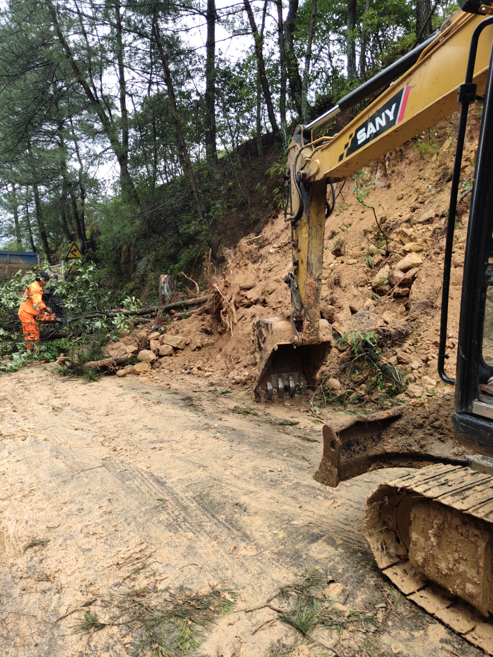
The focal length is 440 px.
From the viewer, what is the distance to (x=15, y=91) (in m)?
15.1

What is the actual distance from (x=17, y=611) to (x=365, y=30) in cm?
1129

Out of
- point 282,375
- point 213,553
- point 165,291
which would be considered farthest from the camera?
point 165,291

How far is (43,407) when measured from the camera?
20.5 ft

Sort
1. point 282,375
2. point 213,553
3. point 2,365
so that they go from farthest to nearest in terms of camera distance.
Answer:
point 2,365 > point 282,375 > point 213,553

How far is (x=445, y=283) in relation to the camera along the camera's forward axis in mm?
2082

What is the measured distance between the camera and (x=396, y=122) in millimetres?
3332

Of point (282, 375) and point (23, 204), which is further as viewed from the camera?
point (23, 204)

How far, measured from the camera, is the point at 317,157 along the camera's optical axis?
15.5ft

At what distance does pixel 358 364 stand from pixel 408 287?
1467 mm

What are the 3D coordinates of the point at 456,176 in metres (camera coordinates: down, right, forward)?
(-0.68, 0.94, 1.99)

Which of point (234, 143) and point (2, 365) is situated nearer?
point (2, 365)

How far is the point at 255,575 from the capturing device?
2617 millimetres

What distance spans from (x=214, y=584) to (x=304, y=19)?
1360 cm

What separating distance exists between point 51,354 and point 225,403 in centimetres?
489

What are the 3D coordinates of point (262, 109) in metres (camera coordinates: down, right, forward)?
(-6.53, 0.48, 13.22)

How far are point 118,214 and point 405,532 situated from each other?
44.2 feet

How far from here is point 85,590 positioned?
2549 millimetres

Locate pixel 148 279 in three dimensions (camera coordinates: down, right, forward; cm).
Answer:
(-162, -326, 1476)

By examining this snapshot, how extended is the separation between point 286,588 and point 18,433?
400cm

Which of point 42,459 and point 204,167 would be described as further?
point 204,167

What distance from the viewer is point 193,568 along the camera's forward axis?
270 cm

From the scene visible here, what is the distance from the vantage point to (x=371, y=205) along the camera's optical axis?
339 inches
